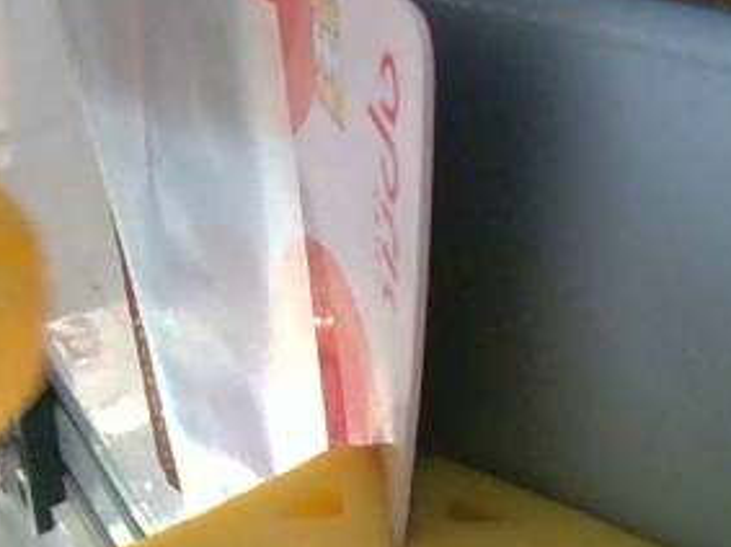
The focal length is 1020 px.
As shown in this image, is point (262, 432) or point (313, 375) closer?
point (313, 375)

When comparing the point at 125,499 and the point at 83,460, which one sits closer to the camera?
the point at 125,499

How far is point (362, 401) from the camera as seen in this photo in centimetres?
9.7

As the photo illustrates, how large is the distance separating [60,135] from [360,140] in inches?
5.42

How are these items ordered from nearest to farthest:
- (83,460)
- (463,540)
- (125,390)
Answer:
(463,540), (125,390), (83,460)

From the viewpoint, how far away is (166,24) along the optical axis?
123 millimetres

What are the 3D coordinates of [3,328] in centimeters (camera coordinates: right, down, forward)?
(-3.3, 0.5, 9.4)

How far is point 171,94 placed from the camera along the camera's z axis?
0.13 meters

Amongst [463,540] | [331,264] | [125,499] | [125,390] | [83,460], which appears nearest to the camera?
[463,540]

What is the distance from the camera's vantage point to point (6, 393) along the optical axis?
0.10 meters

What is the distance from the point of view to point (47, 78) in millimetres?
196

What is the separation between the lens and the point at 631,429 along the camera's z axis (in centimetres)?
7.7

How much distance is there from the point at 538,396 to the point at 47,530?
0.928ft

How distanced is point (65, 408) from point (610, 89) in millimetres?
240

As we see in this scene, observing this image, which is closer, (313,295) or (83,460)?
(313,295)

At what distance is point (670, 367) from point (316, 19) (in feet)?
0.13

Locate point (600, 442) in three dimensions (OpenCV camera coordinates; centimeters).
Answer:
(1.8, 1.3, 8.1)

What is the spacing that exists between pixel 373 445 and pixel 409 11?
4.3 cm

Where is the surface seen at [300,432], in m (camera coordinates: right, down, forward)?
(-0.008, 0.019, 0.128)

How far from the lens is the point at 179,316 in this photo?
145 millimetres

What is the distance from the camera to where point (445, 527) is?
78 millimetres

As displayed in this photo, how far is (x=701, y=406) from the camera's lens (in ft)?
0.23
